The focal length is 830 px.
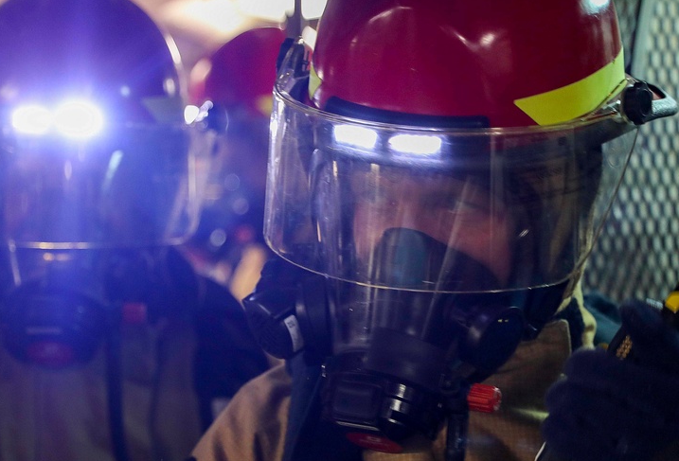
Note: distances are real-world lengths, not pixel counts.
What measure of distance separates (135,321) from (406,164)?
1.28 metres

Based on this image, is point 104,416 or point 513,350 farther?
point 104,416

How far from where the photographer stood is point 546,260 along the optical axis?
1161 millimetres

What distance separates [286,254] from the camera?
1.28 meters

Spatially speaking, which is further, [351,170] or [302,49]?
[302,49]

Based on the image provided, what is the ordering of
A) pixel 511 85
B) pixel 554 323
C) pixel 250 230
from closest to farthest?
pixel 511 85, pixel 554 323, pixel 250 230

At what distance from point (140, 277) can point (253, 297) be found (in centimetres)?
91

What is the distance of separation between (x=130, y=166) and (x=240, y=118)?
0.68m

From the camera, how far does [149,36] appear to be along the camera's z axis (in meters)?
2.21

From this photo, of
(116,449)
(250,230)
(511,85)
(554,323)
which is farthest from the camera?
(250,230)

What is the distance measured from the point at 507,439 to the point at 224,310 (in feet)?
3.46

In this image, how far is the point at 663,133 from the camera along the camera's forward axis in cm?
175

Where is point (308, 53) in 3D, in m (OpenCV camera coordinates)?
(-0.05, -0.29, 1.36)

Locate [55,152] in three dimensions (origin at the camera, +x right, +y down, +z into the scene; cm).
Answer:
(-69, -19, 198)

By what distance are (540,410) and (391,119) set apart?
0.54 meters

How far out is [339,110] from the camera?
3.77ft

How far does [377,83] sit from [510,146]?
0.20 metres

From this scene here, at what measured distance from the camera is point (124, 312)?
2.16 m

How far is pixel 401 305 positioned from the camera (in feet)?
3.80

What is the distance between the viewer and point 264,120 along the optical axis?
2.70m

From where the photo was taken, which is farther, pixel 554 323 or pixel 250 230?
pixel 250 230

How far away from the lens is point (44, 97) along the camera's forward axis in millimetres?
2028

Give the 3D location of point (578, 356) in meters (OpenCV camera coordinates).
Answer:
(0.31, 0.16, 1.08)
